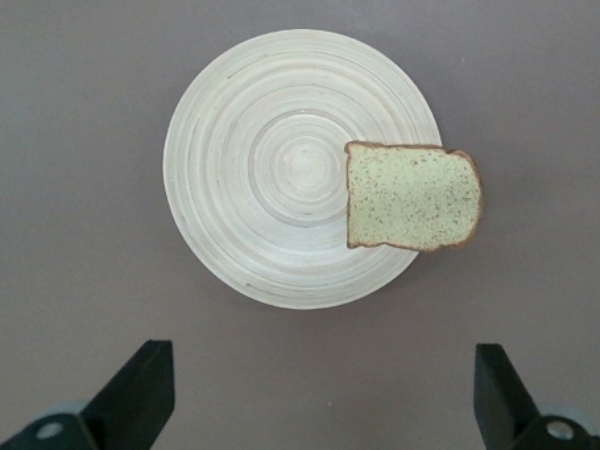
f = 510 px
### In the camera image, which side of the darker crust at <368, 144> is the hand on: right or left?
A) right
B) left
B) left

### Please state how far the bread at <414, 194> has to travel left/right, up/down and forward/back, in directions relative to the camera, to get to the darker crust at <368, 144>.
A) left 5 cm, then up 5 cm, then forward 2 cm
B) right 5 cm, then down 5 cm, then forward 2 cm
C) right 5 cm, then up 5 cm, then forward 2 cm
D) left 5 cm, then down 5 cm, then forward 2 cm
A) left 5 cm, then up 5 cm, then forward 2 cm

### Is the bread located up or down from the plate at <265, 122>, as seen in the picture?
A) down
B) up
A) down

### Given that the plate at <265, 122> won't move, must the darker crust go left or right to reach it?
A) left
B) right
A) left

